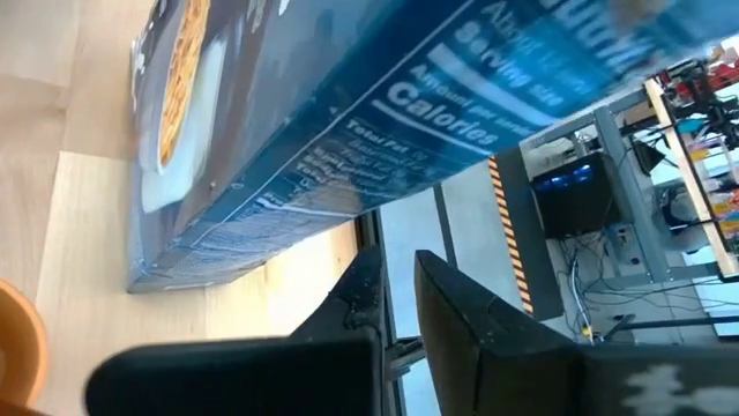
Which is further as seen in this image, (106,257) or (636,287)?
(636,287)

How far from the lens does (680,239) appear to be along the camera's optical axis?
8.073 feet

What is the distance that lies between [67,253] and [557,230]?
279.4 cm

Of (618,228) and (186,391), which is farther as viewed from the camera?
(618,228)

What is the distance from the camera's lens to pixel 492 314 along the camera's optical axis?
0.067 m

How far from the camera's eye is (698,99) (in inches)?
98.44

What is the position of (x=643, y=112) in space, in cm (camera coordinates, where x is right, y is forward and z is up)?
(198.0, 267.0, 67.6)

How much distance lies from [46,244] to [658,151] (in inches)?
134.11

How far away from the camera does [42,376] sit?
0.434ft

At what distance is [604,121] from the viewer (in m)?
2.653

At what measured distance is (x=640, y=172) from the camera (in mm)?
2620

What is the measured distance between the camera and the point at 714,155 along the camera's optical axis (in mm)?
2413

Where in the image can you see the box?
(345, 116)

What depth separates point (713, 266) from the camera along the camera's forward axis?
2245 millimetres

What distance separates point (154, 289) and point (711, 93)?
3.401 meters

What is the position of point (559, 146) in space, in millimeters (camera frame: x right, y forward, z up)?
(1518, 2955, 482)

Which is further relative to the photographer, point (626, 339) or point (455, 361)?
point (626, 339)

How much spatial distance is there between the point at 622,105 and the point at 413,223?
2.066 m
